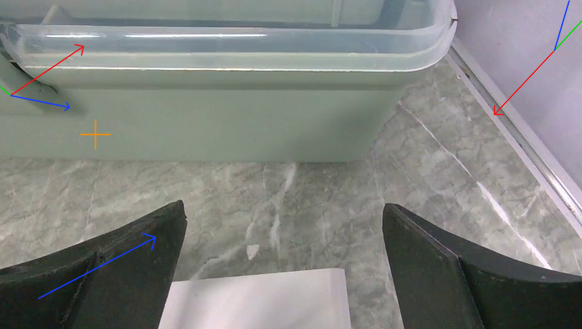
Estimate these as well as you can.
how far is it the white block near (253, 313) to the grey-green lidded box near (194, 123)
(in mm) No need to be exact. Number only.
97
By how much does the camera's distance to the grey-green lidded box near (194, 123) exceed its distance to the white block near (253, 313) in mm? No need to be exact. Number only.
33
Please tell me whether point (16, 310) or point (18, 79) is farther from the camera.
point (18, 79)
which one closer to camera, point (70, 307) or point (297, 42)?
point (70, 307)
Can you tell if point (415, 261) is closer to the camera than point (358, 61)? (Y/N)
Y
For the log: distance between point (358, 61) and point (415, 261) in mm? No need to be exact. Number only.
74
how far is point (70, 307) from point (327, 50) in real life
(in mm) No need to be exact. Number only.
111
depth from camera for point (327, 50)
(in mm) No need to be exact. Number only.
128
